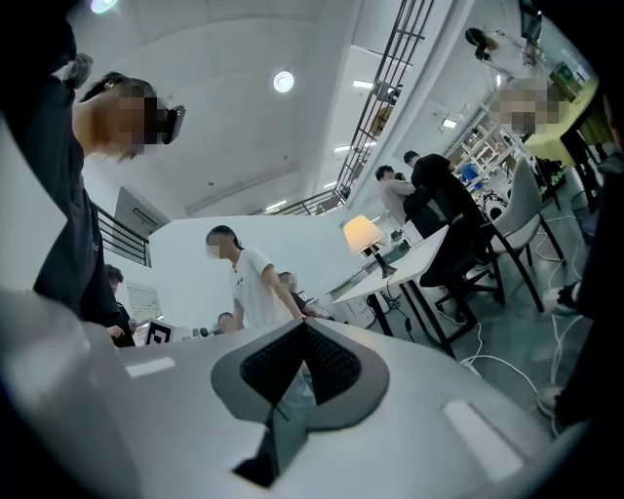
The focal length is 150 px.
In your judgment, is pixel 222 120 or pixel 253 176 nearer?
pixel 222 120

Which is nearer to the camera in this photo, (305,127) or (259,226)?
(259,226)

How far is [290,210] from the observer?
516.2cm

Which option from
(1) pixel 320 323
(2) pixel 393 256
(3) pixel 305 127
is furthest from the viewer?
(3) pixel 305 127

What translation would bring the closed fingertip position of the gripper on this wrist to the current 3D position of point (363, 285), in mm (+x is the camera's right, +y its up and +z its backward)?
(374, -207, -858)

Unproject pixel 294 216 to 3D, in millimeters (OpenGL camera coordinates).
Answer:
(-315, 649, -3095)

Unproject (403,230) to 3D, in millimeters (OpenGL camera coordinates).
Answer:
(650, 117, -924)

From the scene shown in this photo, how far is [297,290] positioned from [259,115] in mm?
4573

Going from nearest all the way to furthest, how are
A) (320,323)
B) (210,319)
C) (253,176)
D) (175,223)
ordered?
(320,323)
(210,319)
(175,223)
(253,176)

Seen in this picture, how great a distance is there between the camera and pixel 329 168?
543.1 centimetres

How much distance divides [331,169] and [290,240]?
163.85 inches

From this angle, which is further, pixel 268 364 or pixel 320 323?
pixel 320 323

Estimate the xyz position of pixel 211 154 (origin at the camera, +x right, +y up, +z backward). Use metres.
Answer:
(-2.933, 2.765, -3.482)

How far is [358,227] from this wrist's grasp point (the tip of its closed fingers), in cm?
71.4

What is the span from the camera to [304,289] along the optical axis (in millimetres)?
2475

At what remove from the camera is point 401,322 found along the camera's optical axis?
1467mm

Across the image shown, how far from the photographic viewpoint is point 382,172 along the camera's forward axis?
5.296 ft

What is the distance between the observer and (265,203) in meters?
6.000

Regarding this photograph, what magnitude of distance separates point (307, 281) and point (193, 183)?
4.902 metres

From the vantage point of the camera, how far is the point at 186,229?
8.142ft

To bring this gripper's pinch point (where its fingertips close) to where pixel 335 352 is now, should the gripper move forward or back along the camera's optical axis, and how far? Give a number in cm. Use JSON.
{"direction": "back", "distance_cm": 3.5}

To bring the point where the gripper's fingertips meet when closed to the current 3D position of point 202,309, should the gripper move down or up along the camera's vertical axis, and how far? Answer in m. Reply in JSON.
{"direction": "down", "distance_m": 0.940}

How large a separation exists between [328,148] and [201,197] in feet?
16.335

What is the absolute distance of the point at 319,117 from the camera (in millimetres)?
3784

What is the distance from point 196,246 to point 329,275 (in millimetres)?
2551

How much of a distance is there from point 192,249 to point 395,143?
4669mm

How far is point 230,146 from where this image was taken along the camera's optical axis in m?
3.590
